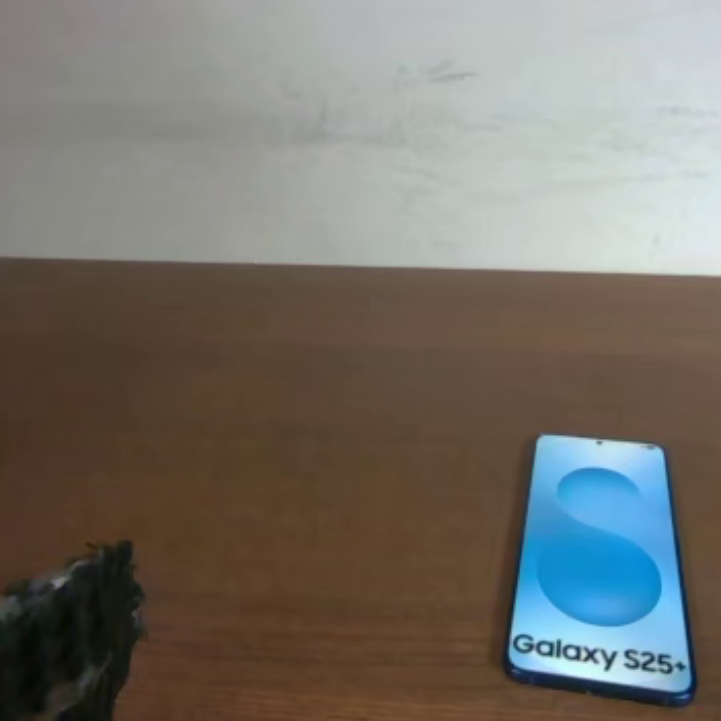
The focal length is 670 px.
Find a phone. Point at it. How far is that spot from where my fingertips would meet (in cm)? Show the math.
Where the fingertips would meet: at (447, 594), depth ≈ 9.5 cm
Phone: at (598, 621), depth ≈ 28.5 cm
Ahead = object depth − fingertip depth = 28.5 − 9.5 = 19.0 cm
Right of the fingertips ≈ 6.3 cm
Down from the fingertips ≈ 7.9 cm
Distance = √(ahead² + right² + down²) = √(19.0² + 6.3² + 7.9²) = 21.5 cm
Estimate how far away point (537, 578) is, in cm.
30.6
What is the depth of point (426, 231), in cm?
61.7
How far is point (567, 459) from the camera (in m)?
0.377
